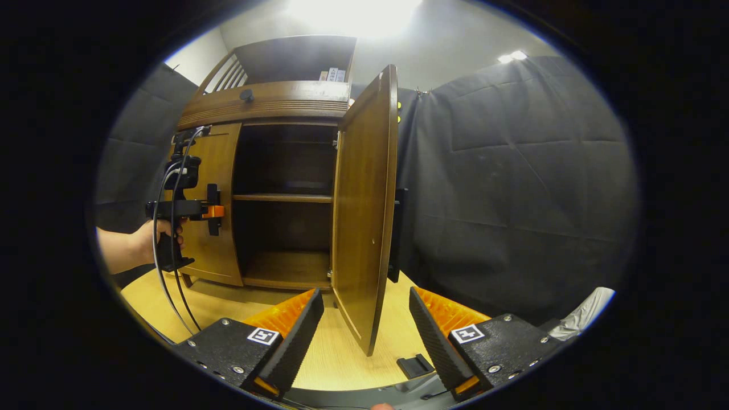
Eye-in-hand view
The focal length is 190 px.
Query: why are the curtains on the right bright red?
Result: they're not red, they're dark grey.
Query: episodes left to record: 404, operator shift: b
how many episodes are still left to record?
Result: there are 404 episodes left to record.
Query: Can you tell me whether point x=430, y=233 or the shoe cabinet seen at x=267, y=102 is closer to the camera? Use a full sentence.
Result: Between the shoe cabinet seen at x=267, y=102 and point x=430, y=233, the nearer to the camera turns out to be the shoe cabinet seen at x=267, y=102.
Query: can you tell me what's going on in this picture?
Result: a wooden cabinet stands with one door swung open and its shelves bare, while a hand holds a black gripper device on the left and another gripper's jaws reach in from the bottom.
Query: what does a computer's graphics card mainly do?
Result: renders images for the display
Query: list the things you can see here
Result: a wooden cabinet, dark fabric hangings, a hand holding a black gripper with cables, two black and orange gripper jaws, and a ceiling light.
